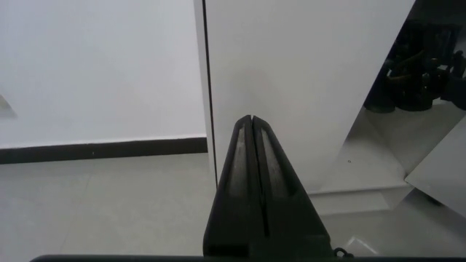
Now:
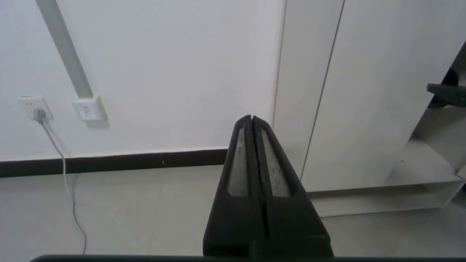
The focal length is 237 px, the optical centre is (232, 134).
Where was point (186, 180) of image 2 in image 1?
[113, 173]
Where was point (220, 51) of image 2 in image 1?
[121, 22]
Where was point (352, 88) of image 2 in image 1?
[248, 83]
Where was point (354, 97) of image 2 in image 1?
[256, 95]
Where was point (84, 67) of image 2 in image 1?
out of view
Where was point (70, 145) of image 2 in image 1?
out of view
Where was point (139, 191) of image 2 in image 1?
[59, 186]
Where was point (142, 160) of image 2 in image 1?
[63, 150]
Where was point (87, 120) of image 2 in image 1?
out of view
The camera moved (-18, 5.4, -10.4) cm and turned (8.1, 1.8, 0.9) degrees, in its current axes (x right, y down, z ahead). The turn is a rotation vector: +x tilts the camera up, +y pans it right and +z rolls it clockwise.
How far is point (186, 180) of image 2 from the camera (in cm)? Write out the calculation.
In image 1: (113, 173)
Lens distortion: small
Corrected for the turn = (113, 173) rotated by (-8.1, -1.8, -0.9) degrees = (100, 212)
Shift in x = 100 - 186 = -86 px
Pixels from centre = 100 - 232 = -132 px
Depth = (focal length · move right - pixels from centre · move ahead) / shift = (237 · (-18) - (-132) · (-10.4)) / (-86) = (-4266 - 1372.8) / (-86) = -5638.8 / (-86) = 65.6 cm
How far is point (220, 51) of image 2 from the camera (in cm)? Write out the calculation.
In image 1: (121, 22)
Lens distortion: small
Corrected for the turn = (121, 22) rotated by (-8.1, -1.8, -0.9) degrees = (117, 61)
Shift in x = 117 - 220 = -103 px
Pixels from centre = 117 - 232 = -115 px
Depth = (focal length · move right - pixels from centre · move ahead) / shift = (237 · (-18) - (-115) · (-10.4)) / (-103) = (-4266 - 1196) / (-103) = -5462 / (-103) = 53.0 cm
